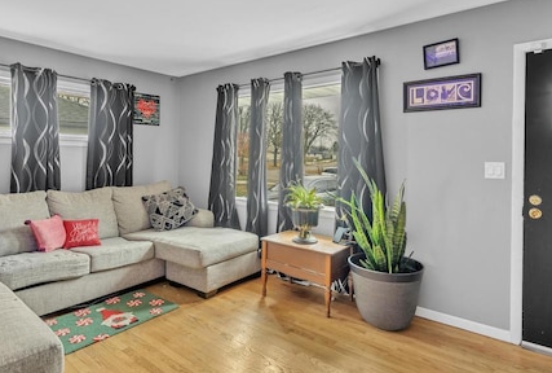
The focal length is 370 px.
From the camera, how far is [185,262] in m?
3.26

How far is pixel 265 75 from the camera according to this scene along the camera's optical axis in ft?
12.9

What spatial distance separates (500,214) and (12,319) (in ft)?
9.84

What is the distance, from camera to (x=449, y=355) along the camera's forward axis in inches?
98.9

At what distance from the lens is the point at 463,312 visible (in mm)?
2870

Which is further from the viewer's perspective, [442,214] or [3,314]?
[442,214]

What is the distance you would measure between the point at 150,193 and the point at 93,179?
2.07ft

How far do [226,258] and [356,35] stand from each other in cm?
233

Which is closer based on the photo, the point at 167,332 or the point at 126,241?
the point at 167,332

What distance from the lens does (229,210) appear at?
427cm

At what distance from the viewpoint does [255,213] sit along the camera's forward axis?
4.02 m

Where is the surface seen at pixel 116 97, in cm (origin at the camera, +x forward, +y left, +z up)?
(403, 183, 102)

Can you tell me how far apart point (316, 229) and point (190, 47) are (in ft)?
7.22

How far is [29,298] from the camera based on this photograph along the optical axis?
264cm

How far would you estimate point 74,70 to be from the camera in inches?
147

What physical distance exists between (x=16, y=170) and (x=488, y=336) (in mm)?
4153

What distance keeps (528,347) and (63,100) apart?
456 cm

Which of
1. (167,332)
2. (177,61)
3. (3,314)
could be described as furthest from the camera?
(177,61)

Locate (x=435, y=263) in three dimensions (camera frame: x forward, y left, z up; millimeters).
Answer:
(2970, -1220, -583)

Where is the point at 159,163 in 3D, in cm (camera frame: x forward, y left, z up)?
(469, 153, 31)

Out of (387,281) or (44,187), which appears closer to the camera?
(387,281)

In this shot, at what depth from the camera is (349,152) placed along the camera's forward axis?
331 cm

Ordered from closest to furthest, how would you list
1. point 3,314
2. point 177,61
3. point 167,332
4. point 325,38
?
point 3,314 → point 167,332 → point 325,38 → point 177,61
